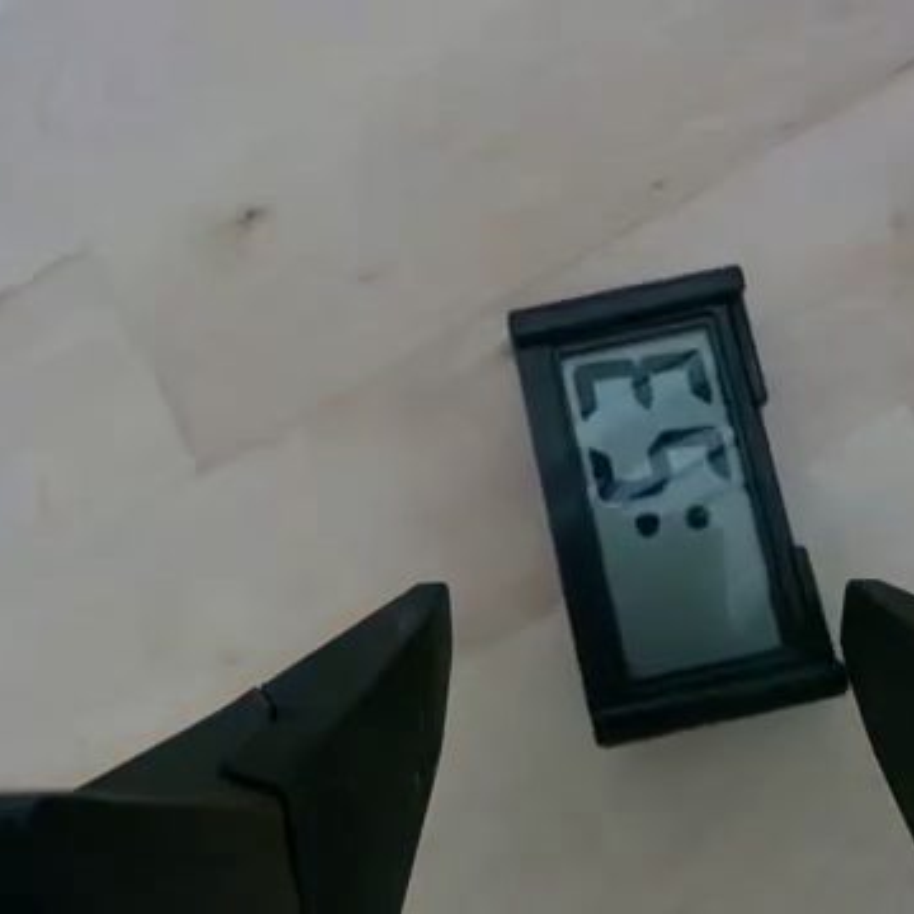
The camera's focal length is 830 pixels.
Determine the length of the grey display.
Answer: about 4.6 centimeters
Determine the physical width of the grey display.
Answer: about 2.2 centimeters
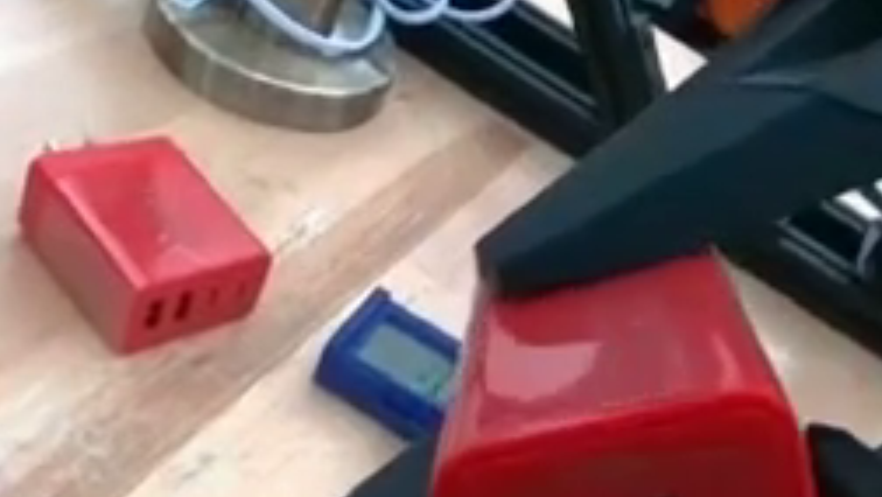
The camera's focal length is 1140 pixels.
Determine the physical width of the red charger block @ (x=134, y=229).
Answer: about 6.3 centimeters
